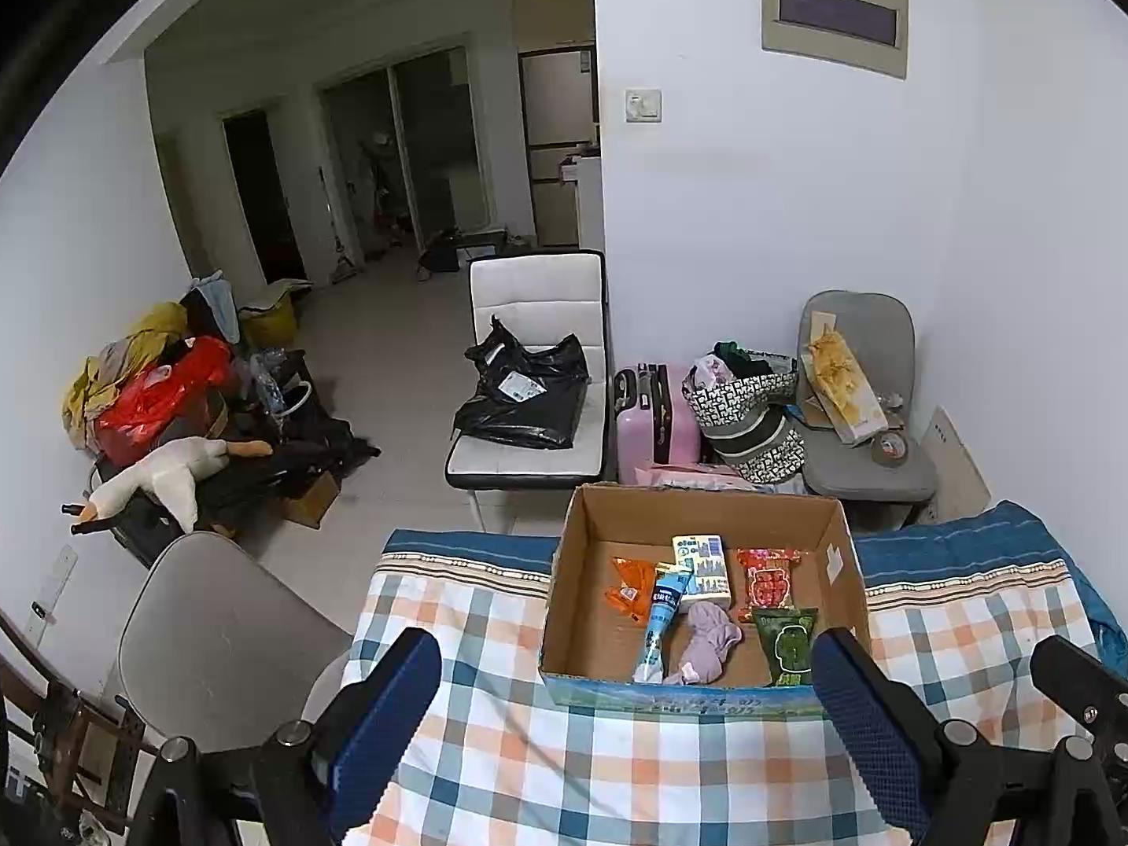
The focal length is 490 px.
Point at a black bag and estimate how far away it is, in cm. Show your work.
Position in the image: (533, 391)
Endpoints: (479, 376), (583, 399)
Span in pixels = √((583 - 479)² + (399 - 376)²) = 107 px
Real span ≈ 30.1 cm
Distance from the camera = focal length · real span / span in pixels = 490 · 30.1 / 107 = 137.8 cm
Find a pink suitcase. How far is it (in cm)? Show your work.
Position in the image: (659, 423)
Endpoints: (616, 425), (694, 420)
Span in pixels = √((694 - 616)² + (425 - 420)²) = 78 px
Real span ≈ 20.2 cm
Distance from the camera = focal length · real span / span in pixels = 490 · 20.2 / 78 = 126.9 cm
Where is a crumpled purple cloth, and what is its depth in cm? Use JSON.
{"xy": [710, 639], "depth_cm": 50.7}
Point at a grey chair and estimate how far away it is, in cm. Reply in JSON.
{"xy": [855, 473], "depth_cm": 114.9}
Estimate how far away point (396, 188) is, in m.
3.326
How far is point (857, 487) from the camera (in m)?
1.123
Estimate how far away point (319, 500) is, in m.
1.606
